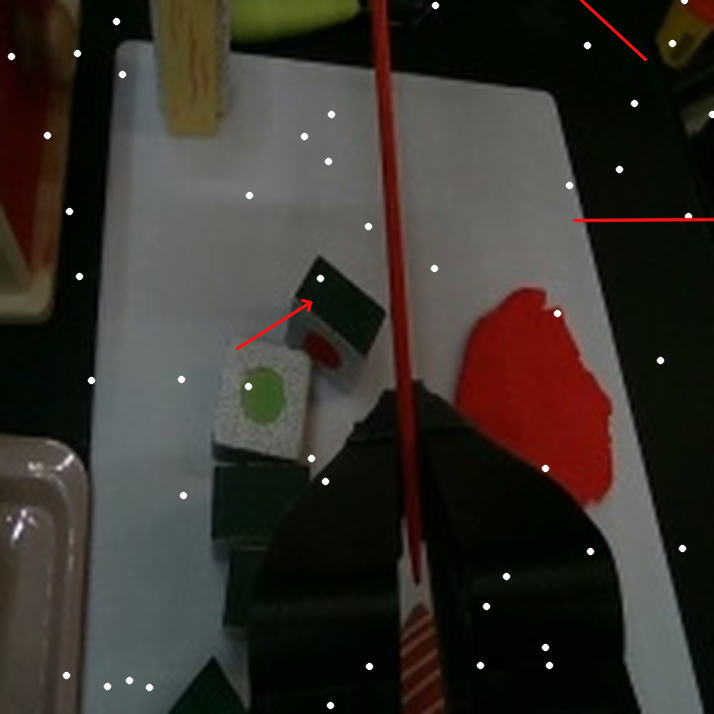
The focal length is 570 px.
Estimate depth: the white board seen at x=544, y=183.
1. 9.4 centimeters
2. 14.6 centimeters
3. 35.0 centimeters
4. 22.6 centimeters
3.
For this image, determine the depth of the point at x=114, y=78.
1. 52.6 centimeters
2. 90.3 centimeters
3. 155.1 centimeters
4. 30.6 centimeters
4.
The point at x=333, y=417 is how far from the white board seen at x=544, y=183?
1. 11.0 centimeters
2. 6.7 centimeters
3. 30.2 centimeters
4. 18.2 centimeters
4.
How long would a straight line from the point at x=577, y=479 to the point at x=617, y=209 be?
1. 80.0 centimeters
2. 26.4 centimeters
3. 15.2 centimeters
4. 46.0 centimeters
3.
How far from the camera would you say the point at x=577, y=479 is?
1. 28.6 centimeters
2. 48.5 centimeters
1.
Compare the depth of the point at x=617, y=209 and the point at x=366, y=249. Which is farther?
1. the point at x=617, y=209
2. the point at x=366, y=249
1.
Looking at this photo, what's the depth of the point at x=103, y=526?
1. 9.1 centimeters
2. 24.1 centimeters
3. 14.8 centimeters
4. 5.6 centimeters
2.
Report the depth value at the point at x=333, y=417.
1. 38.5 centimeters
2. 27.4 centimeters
2.
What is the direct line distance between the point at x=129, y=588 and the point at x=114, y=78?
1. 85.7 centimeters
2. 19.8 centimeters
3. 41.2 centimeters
2.
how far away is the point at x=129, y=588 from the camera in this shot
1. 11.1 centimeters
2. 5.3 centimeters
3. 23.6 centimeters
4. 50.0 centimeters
3.
